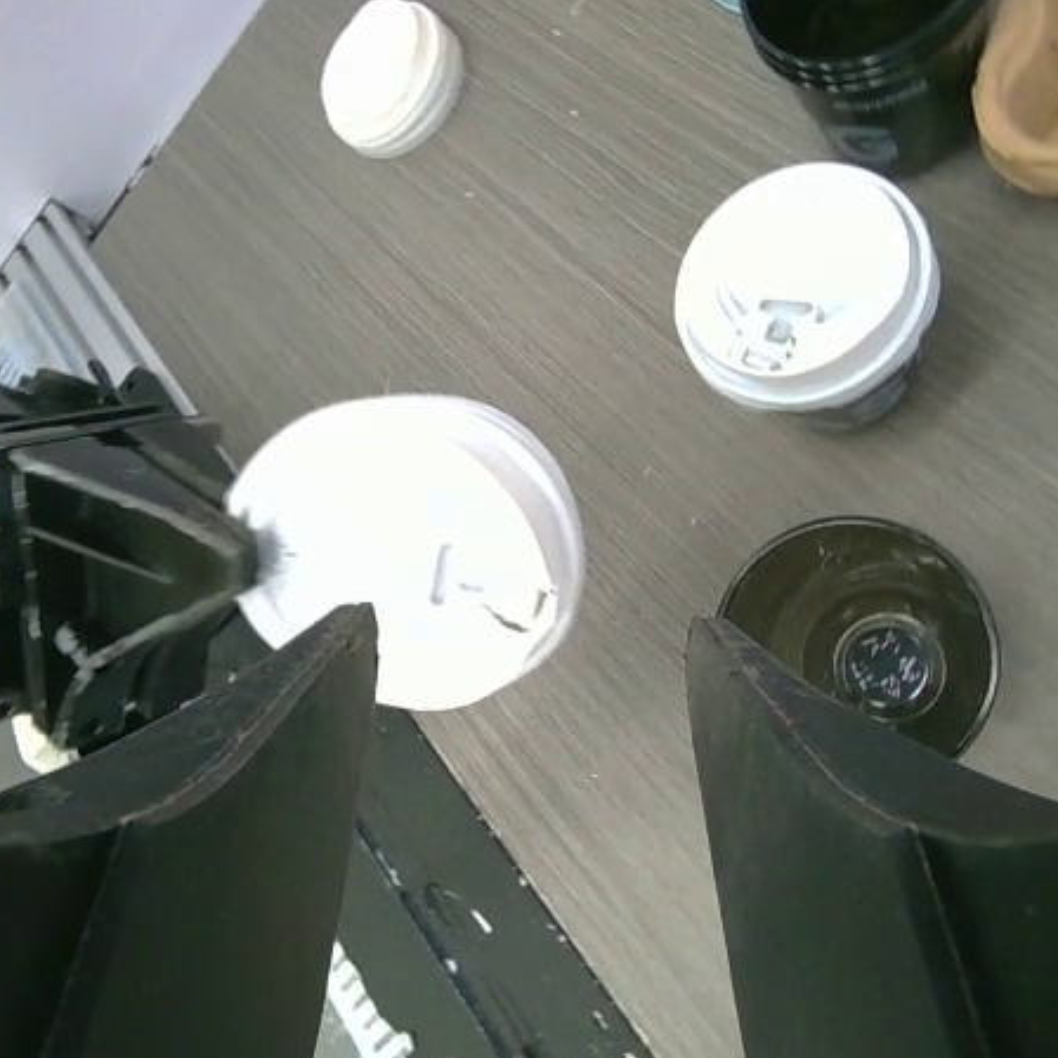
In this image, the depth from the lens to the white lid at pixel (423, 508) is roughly 22.6 centimetres.
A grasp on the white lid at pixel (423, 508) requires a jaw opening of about 8.0 centimetres.
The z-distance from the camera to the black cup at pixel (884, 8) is 38.8 centimetres.
